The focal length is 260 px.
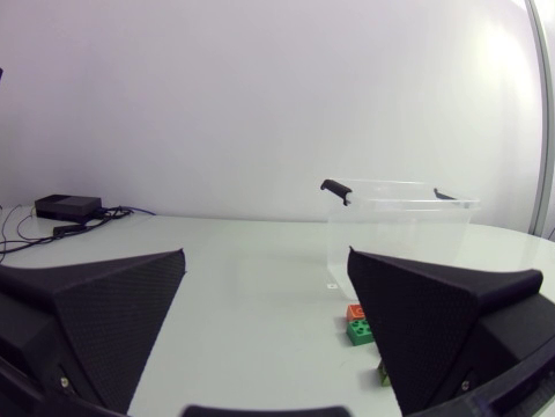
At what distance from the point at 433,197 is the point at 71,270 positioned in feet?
2.048

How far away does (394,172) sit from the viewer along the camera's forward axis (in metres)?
0.805

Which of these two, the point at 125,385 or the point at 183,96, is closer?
the point at 125,385

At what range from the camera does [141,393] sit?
0.652ft

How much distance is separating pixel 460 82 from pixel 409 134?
33.8cm

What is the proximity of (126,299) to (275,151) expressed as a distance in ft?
2.381

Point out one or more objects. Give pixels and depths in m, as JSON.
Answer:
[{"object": "container", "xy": [398, 209], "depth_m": 0.344}]

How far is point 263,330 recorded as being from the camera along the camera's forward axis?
334mm

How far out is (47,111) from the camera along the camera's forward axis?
0.643 meters

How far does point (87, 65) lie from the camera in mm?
622

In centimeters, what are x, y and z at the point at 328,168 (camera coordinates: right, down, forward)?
(15.8, -12.1, 78.6)

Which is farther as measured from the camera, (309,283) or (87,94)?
(87,94)

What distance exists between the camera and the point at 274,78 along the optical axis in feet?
2.283

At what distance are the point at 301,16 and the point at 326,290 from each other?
2.455 ft

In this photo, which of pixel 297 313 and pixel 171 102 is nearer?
pixel 297 313

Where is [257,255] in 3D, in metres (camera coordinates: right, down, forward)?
(-0.044, 0.104, 0.571)

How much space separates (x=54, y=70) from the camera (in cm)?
60.2

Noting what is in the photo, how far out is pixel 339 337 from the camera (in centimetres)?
32.2
